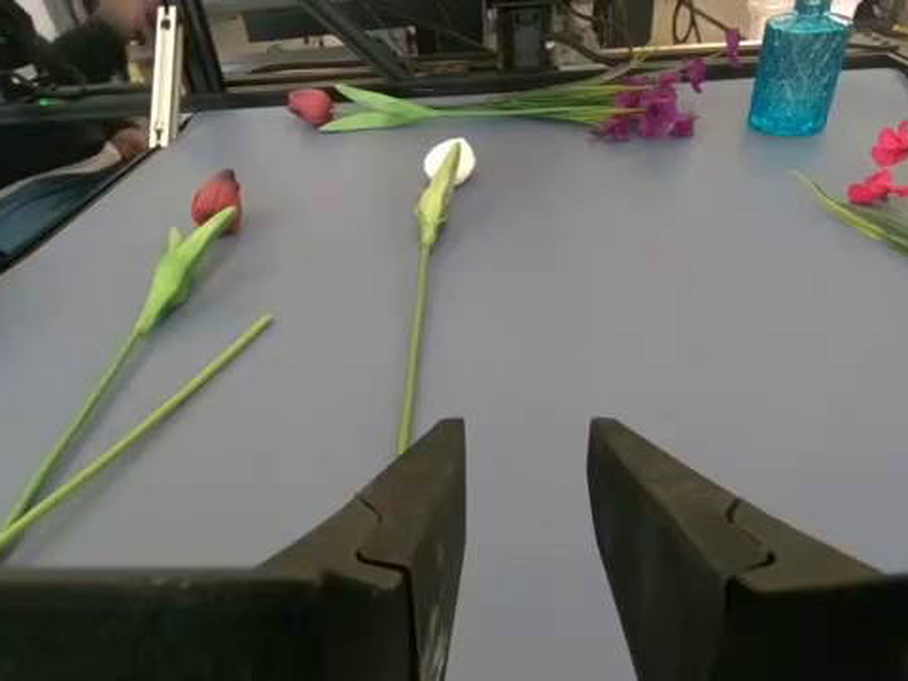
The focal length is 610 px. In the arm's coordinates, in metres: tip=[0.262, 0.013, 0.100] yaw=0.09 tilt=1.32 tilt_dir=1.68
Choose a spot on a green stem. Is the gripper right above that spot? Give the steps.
Green stem: at (36, 481)
Spot straight below the gripper: below the image
Error right in the image ≈ -0.200 m
Error up in the image ≈ 0.094 m
Image right, in the arm's axes = (cos(yaw), sin(yaw)) = (cos(0.09), sin(0.09)) = (0.996, 0.090)
Image up, in the arm's axes = (-sin(yaw), cos(yaw)) = (-0.090, 0.996)
Move = error right · image right + error up · image up = -0.200 · (0.996, 0.090) + 0.094 · (-0.090, 0.996) = (-0.208, 0.076) m
Target = tip + move = (0.262, 0.013) + (-0.208, 0.076) = (0.054, 0.089) m
Distance to move = √((-0.208)² + 0.076²) = 0.221 m
Lined up (within 0.02 m)? 0.221 ≥ 0.02, so no
